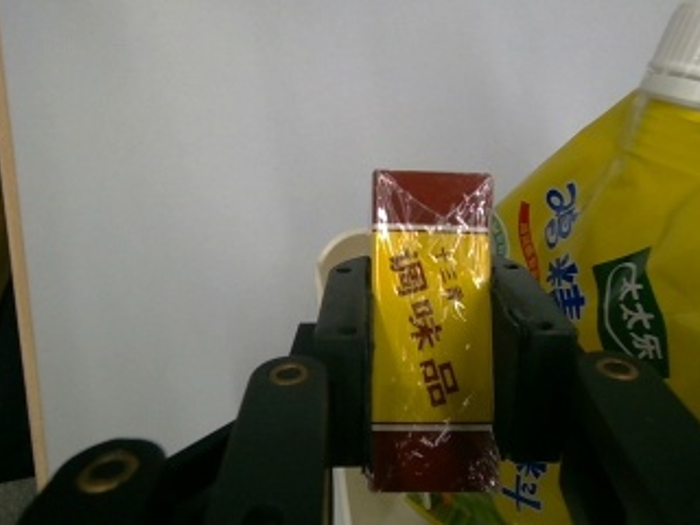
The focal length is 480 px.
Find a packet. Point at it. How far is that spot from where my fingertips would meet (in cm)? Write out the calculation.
Where the fingertips would meet: at (419, 290), depth ≈ 11.2 cm
Packet: at (436, 453), depth ≈ 8.9 cm
Forward = object depth - fingertip depth = 8.9 - 11.2 = -2.3 cm
Right of the fingertips ≈ 0.1 cm
Down from the fingertips ≈ 2.9 cm
Straight-line distance = sqrt(forward^2 + right^2 + down^2) = sqrt((-2.3)^2 + 0.1^2 + 2.9^2) = 3.7 cm
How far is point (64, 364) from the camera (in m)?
0.252
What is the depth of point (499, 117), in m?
0.317
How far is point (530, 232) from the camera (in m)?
0.175
